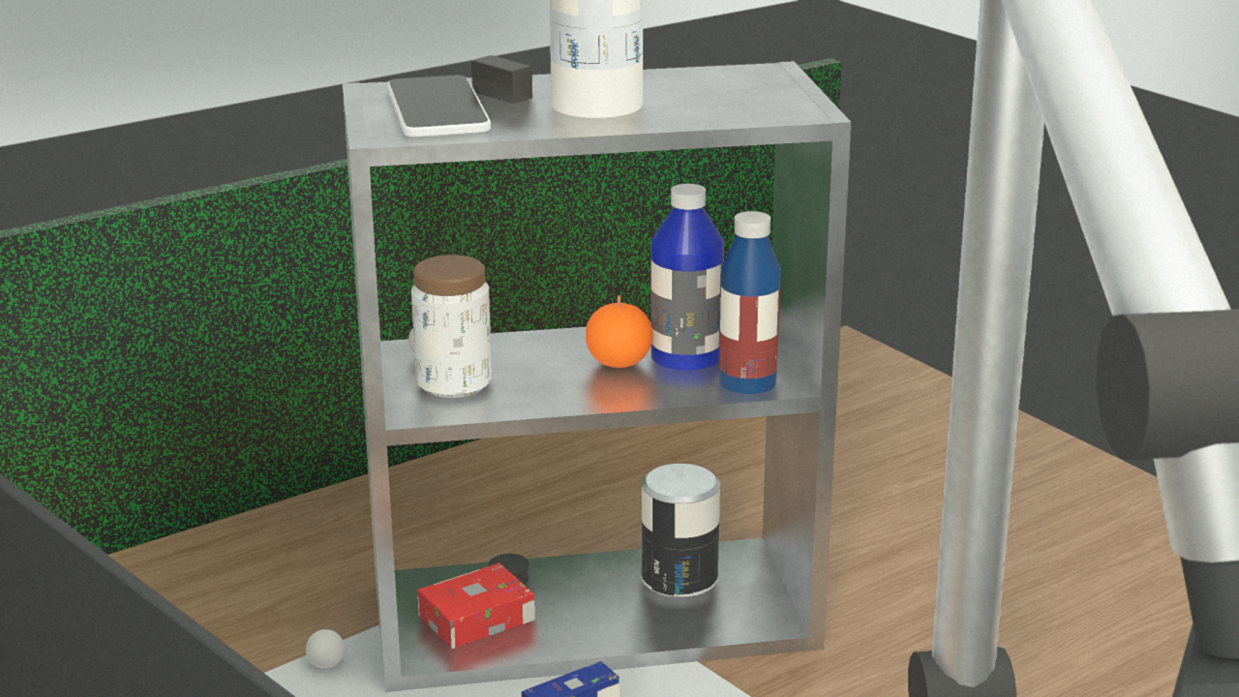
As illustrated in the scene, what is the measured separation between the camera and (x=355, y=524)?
75.26 inches

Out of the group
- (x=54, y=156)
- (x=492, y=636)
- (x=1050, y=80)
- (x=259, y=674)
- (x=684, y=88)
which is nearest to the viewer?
(x=259, y=674)

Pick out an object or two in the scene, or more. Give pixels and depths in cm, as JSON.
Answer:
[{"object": "bottle", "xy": [749, 309], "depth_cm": 155.9}, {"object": "phone", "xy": [438, 106], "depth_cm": 150.2}]

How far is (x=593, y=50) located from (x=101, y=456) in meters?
0.73

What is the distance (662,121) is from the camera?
1.49 metres

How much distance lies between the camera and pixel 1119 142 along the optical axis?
883mm

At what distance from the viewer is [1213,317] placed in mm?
747

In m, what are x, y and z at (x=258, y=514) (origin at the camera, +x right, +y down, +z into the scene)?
(-0.379, 0.174, 1.931)

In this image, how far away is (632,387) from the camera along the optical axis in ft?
5.26

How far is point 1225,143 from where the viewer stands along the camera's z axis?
5776 mm

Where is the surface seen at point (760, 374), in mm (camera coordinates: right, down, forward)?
(122, 22, 1586)

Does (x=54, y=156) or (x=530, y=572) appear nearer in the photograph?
(x=530, y=572)

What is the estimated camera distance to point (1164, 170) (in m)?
0.87

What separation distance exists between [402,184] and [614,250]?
0.31 metres

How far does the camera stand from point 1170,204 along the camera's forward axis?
83.8 cm

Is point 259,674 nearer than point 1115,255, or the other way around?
point 1115,255

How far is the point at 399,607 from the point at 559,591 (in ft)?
0.50

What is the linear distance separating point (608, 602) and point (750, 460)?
354 millimetres
